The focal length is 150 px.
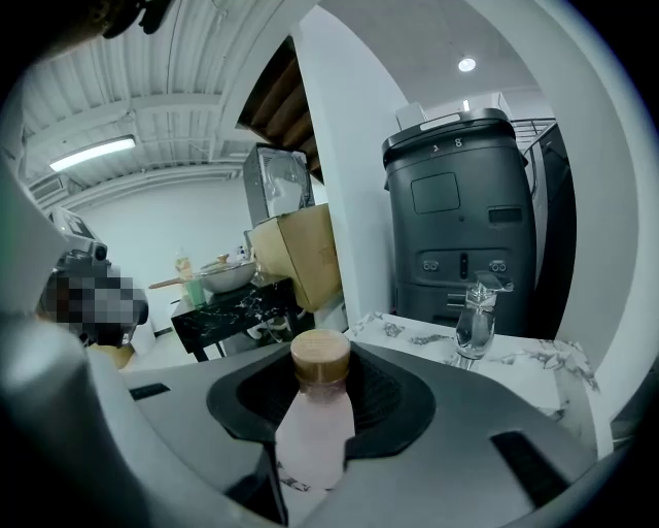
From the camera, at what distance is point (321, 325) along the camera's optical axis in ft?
3.542

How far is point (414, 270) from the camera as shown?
575mm

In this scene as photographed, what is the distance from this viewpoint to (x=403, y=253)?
0.615 metres

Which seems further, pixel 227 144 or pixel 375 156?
pixel 227 144

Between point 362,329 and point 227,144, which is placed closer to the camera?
point 362,329

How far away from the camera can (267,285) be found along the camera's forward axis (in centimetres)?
63.5

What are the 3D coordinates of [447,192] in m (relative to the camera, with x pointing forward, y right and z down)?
(0.413, 0.390, -0.236)

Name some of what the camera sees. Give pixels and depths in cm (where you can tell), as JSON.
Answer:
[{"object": "faucet", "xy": [476, 321]}, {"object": "pale pink bottle", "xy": [313, 424]}, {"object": "dark grey machine", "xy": [464, 216], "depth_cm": 39.4}]

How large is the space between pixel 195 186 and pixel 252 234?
100.52 inches

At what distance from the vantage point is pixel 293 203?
141.3 cm

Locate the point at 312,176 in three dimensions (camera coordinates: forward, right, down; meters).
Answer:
(2.348, -0.258, -1.427)

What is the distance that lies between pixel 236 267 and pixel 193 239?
2.456m

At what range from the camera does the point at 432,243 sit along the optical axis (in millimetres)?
493

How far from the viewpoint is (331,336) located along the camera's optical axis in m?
0.098

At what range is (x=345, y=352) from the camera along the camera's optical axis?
8.7 centimetres

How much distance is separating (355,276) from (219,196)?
3002 millimetres

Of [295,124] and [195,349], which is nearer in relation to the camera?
[195,349]

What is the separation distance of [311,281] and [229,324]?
15.34 inches
